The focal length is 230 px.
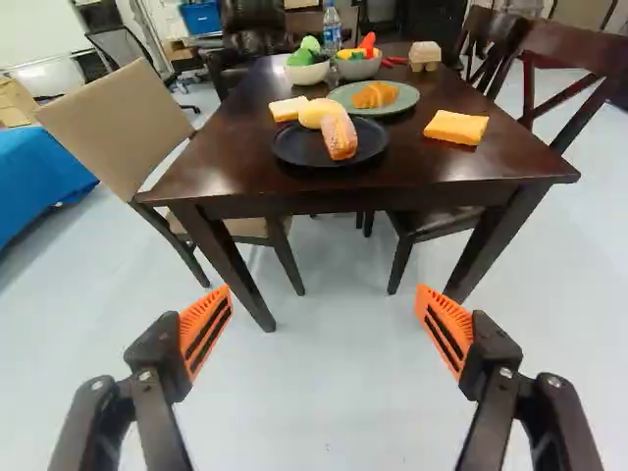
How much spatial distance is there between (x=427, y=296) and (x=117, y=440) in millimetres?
183

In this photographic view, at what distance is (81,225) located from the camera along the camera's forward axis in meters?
1.598

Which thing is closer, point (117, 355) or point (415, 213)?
point (415, 213)

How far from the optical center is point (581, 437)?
0.079 meters

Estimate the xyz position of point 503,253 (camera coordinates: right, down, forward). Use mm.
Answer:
(896, 42, 1162)

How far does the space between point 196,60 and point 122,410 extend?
14.352ft

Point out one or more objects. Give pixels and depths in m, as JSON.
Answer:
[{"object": "white bowl", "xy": [307, 74], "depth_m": 0.768}, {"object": "yellow-orange slice", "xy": [456, 126], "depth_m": 0.497}, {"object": "dark table", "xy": [222, 147], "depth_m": 0.557}, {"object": "croissant", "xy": [377, 94], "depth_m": 0.618}, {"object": "green plate", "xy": [406, 104], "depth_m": 0.611}, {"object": "pinkish roll", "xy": [339, 135], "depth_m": 0.442}]

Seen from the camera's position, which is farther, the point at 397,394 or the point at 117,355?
the point at 117,355

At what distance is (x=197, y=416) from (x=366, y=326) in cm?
71.1

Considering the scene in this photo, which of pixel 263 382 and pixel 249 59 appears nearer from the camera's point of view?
pixel 263 382

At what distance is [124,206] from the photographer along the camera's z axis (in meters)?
1.689

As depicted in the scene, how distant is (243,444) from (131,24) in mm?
5245

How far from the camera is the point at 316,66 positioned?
2.477 ft

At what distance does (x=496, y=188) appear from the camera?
43.6 cm

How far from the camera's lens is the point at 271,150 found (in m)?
0.531

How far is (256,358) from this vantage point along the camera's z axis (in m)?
0.947

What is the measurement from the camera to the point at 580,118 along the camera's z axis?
1.929 ft

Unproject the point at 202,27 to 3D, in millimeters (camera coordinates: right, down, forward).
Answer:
(-1510, -2701, 2843)
